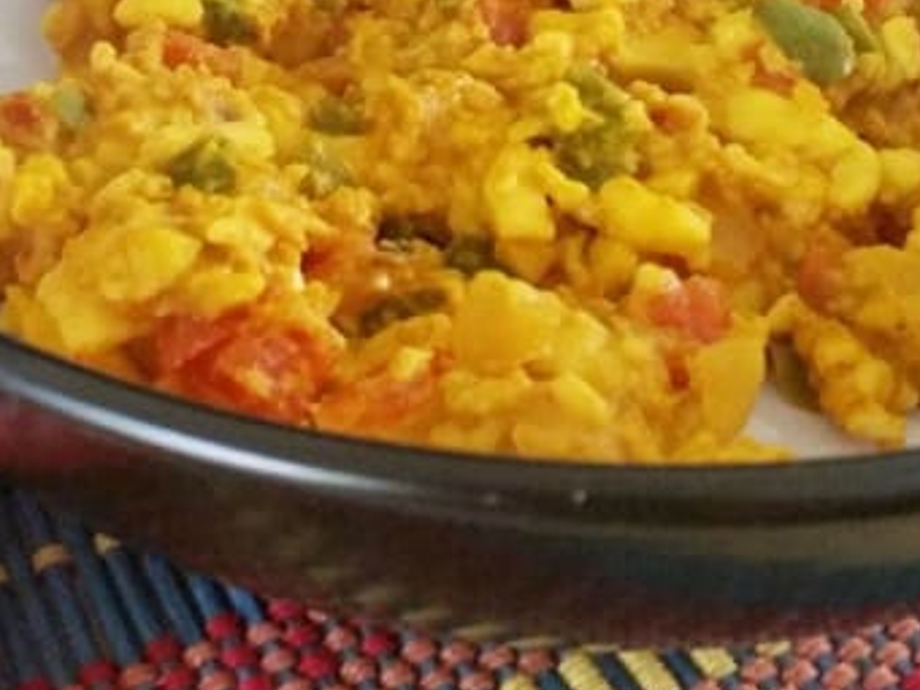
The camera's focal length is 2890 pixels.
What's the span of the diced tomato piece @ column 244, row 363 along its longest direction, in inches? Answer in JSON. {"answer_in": 0.9}
